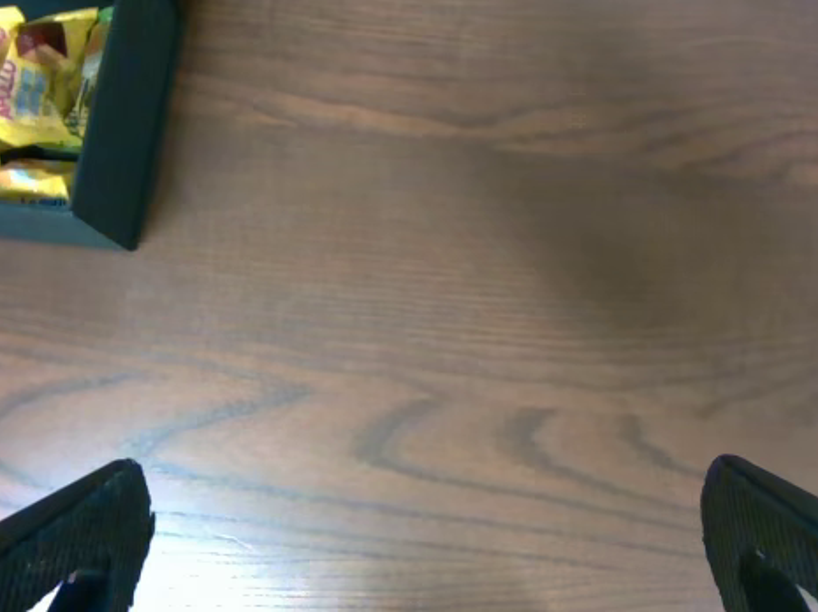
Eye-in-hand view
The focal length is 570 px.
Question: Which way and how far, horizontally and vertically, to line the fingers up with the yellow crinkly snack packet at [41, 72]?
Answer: 236 mm left / 50 mm up

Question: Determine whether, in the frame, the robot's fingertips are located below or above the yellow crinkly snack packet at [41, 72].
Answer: below

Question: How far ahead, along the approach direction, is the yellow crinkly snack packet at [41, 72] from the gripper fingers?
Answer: 304 mm

